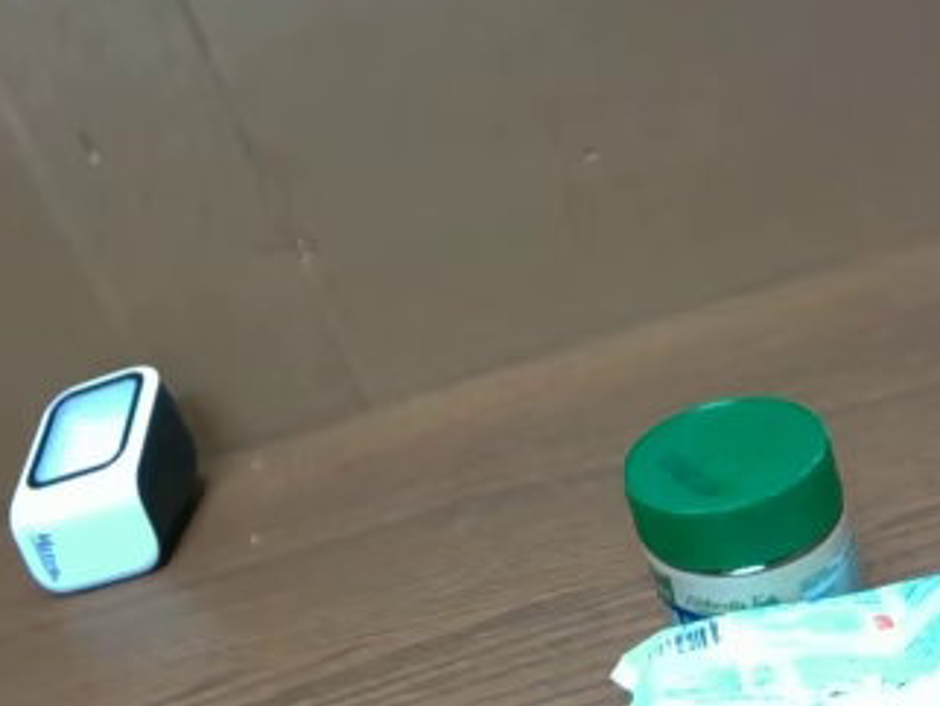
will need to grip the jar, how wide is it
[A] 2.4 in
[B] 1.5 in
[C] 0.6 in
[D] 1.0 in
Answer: [A]
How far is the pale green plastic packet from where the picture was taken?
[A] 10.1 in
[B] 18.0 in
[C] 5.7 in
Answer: [A]
